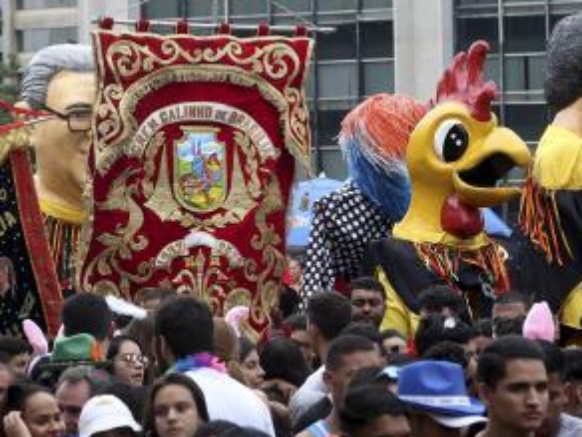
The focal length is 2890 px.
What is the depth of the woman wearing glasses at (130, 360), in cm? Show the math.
Edges: (128, 336), (128, 385)
Physical span ≈ 19.1 cm
Span in pixels = 385 - 336 = 49 px
Distance = focal length × physical span / span in pixels = 2890 × 19.1 / 49 = 1126.5 cm
